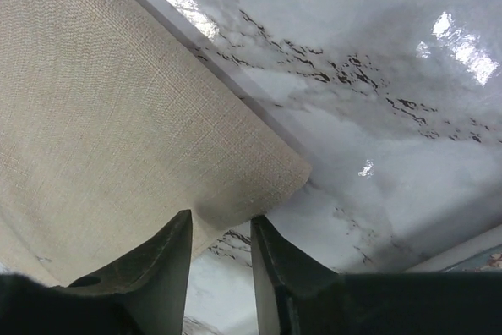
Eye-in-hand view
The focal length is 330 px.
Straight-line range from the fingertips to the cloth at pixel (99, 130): 68 mm.
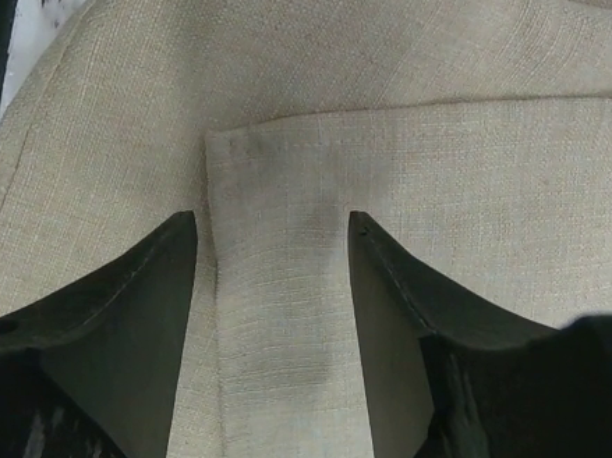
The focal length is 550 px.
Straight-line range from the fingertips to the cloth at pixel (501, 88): 85 mm.
